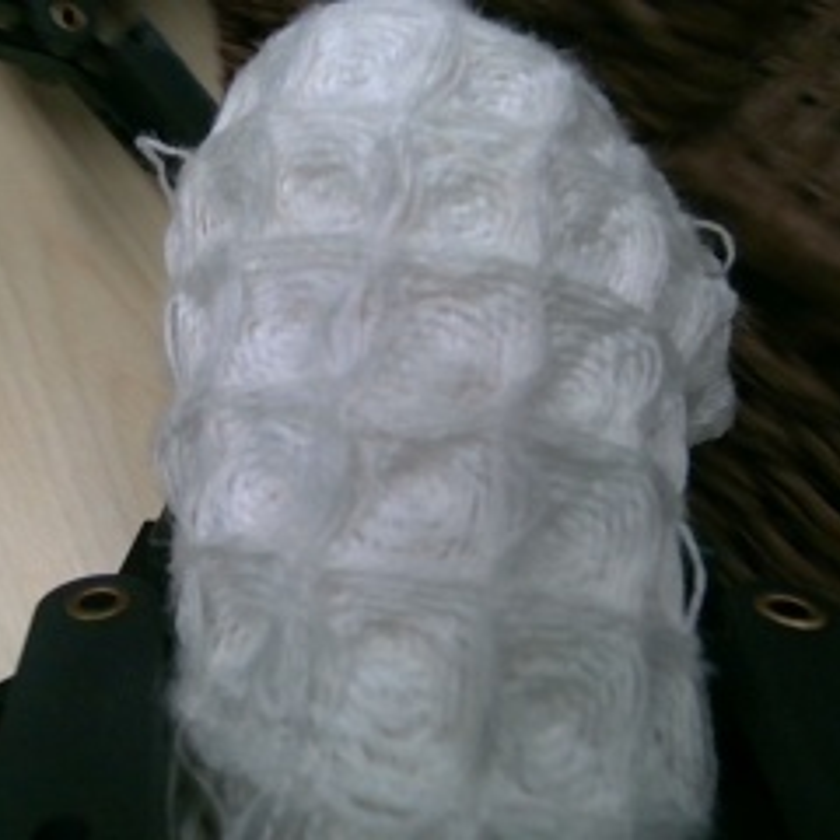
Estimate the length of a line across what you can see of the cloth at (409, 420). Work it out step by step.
Real size: about 6.1 cm
Edge pixels: (166, 420), (729, 420)
Size in the image = 729 - 166 = 563 px
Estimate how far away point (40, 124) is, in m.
0.188
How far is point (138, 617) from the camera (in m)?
0.072
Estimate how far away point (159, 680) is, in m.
0.065
